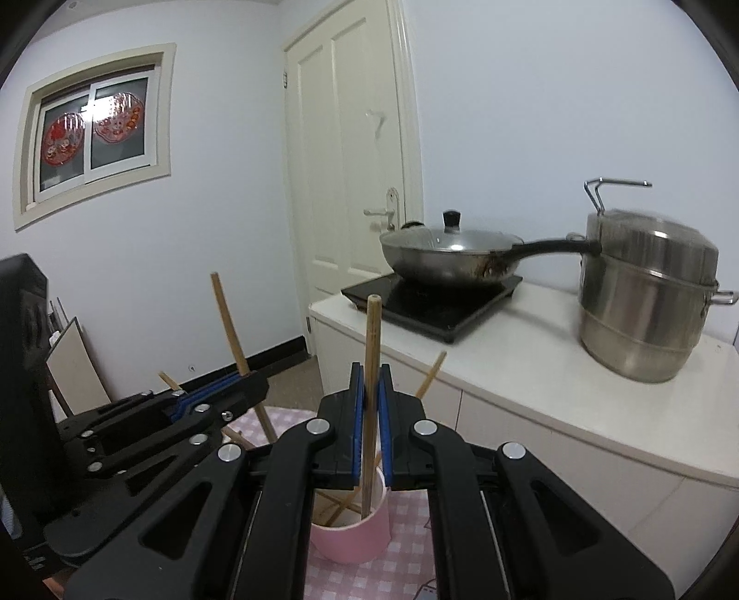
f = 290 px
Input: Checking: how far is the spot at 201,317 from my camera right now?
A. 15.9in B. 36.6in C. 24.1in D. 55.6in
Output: D.
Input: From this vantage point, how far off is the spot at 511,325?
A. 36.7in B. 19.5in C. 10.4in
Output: B.
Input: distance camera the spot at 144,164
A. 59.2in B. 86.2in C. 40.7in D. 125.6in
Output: C.
